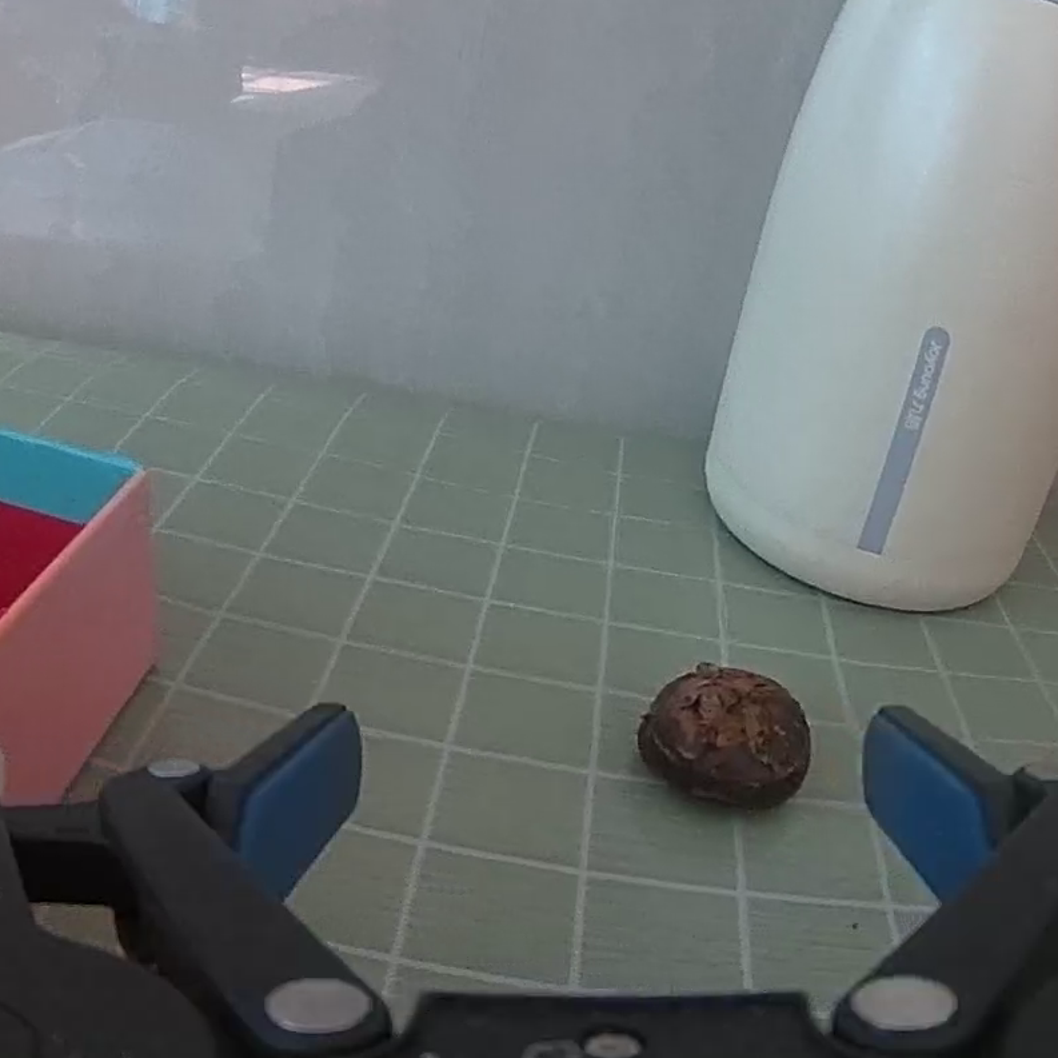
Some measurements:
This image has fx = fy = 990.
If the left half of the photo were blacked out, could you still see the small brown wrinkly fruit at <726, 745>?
yes
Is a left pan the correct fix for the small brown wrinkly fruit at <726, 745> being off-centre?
no
